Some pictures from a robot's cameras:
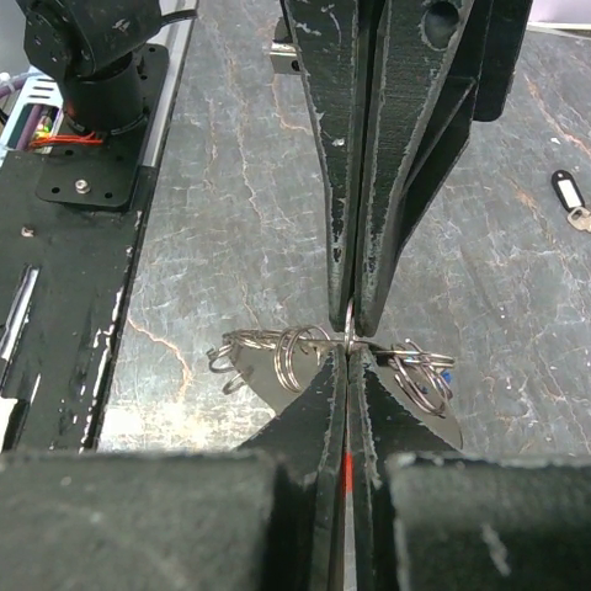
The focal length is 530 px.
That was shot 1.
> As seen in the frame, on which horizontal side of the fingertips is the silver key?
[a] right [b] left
[a]
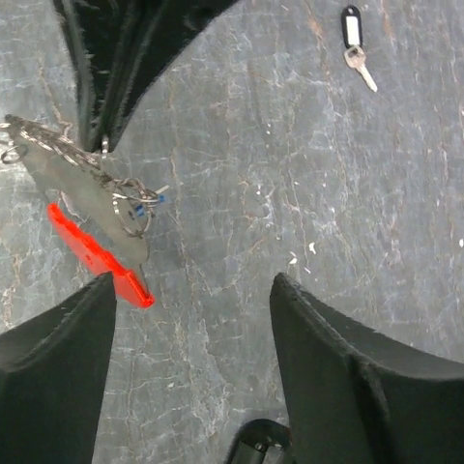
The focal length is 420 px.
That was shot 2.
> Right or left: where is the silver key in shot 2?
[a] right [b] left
[a]
